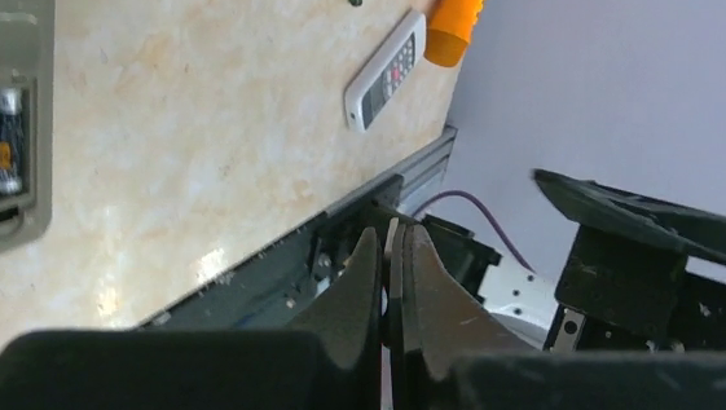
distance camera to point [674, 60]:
68.7 centimetres.
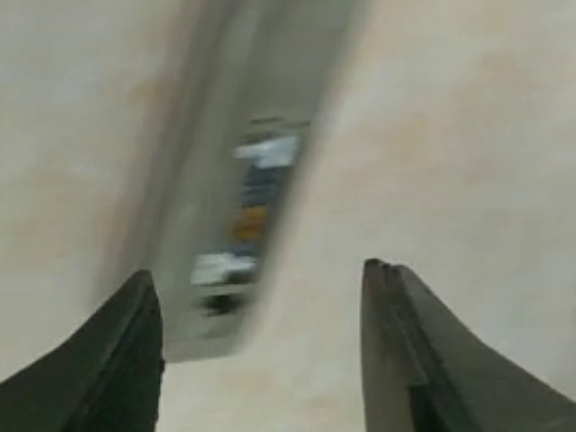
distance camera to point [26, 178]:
22.1 centimetres.
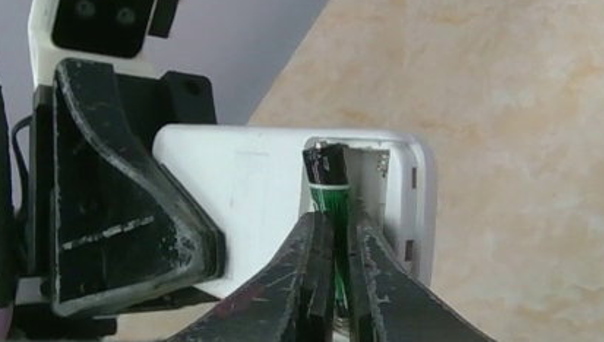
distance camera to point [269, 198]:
17.5 centimetres.
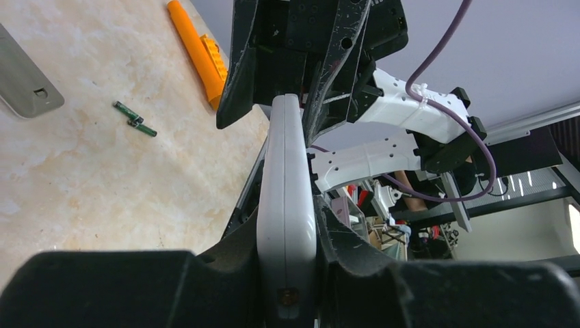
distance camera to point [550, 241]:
450.6 centimetres.
